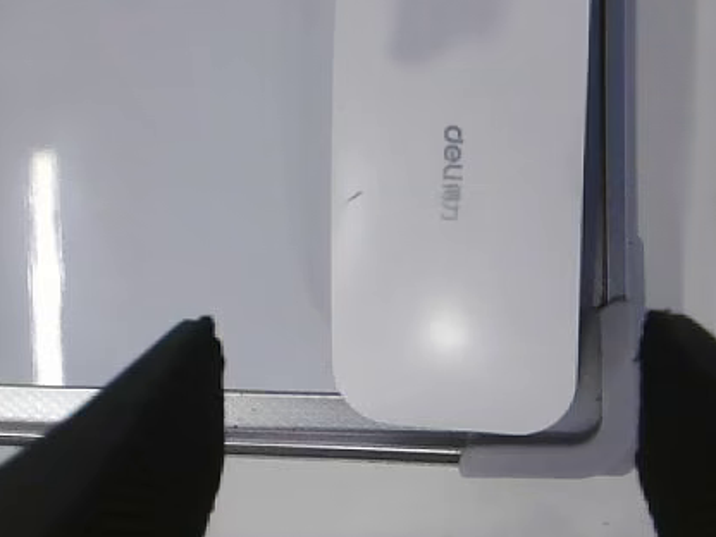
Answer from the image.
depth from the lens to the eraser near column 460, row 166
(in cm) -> 19.9cm
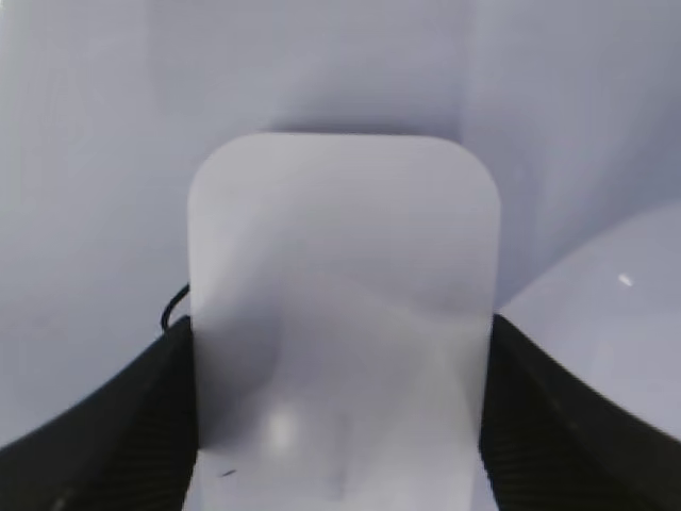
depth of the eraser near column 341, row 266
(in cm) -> 10.3cm
